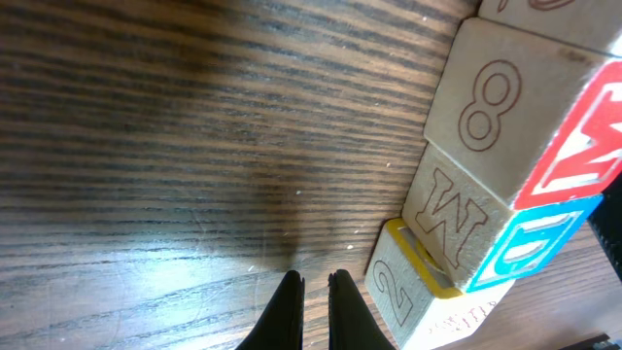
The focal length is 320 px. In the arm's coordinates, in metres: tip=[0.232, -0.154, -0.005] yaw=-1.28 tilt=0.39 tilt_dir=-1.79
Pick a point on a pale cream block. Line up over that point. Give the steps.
Pale cream block: at (581, 22)
Where the gripper would land: (300, 266)
Error right in the picture ≈ 0.039 m
Error up in the picture ≈ 0.074 m
Picture right, in the arm's axes = (cos(yaw), sin(yaw)) = (cos(-1.28), sin(-1.28)) = (0.287, -0.958)
Picture up, in the arm's axes = (-sin(yaw), cos(yaw)) = (0.958, 0.287)
Move = error right · picture right + error up · picture up = 0.039 · (0.287, -0.958) + 0.074 · (0.958, 0.287) = (0.082, -0.016) m
Target = tip + move = (0.232, -0.154) + (0.082, -0.016) = (0.314, -0.170) m
Distance to move = √(0.082² + (-0.016)²) = 0.084 m
Lined up before moving (within 0.02 m)? 0.084 ≥ 0.02, so no
